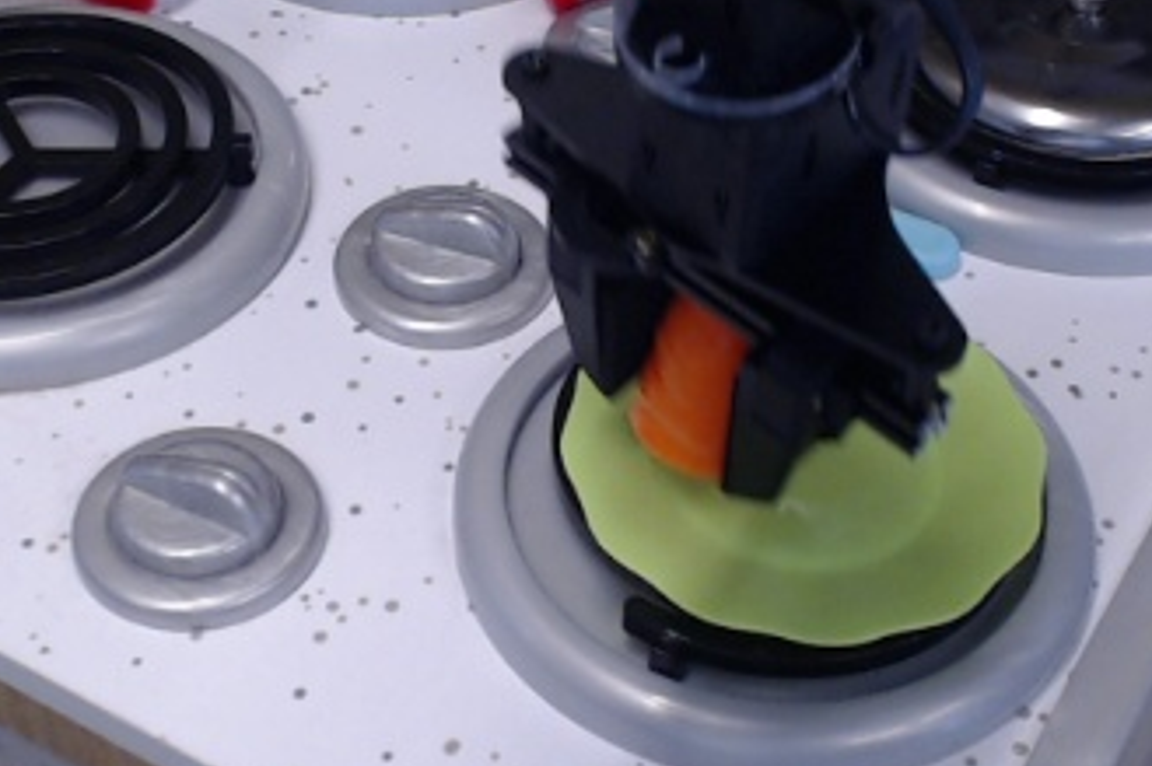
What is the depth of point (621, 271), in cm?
41.3
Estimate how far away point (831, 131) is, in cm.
36.0
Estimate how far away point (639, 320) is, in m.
0.433
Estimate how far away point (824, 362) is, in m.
0.373
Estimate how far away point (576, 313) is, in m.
0.417
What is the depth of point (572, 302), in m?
0.415
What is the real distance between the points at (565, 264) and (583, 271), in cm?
0.5
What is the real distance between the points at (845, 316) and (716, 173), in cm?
3.4
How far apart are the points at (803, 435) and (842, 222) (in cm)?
4.0
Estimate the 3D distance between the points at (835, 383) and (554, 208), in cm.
6.2
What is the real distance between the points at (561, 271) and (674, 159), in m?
0.055
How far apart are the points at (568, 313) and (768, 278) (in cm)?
6.4
